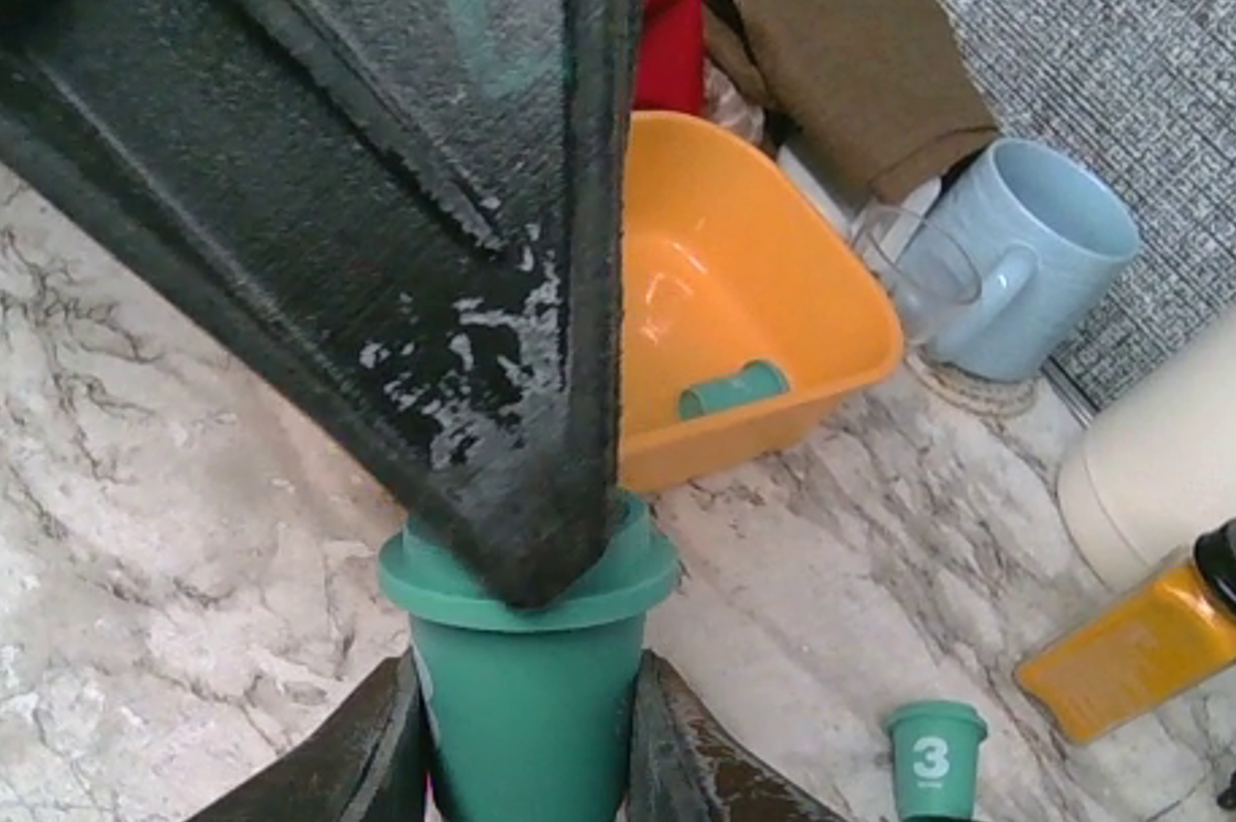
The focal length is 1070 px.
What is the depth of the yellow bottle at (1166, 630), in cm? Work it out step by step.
Real size ~ 4.2 cm
Edge pixels: (1138, 586), (1199, 682)
Size in pixels = sqrt((1199 - 1138)**2 + (682 - 586)**2) = 114 px
Depth = focal length * real size / size in pixels = 1070 * 4.2 / 114 = 39.4 cm
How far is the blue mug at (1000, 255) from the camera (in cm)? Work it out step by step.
Real size ~ 9.3 cm
Edge pixels: (938, 202), (1078, 322)
Size in pixels = sqrt((1078 - 938)**2 + (322 - 202)**2) = 184 px
Depth = focal length * real size / size in pixels = 1070 * 9.3 / 184 = 54.1 cm
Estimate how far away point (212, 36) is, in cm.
9.0
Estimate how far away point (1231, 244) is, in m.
0.578
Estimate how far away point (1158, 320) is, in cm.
61.7
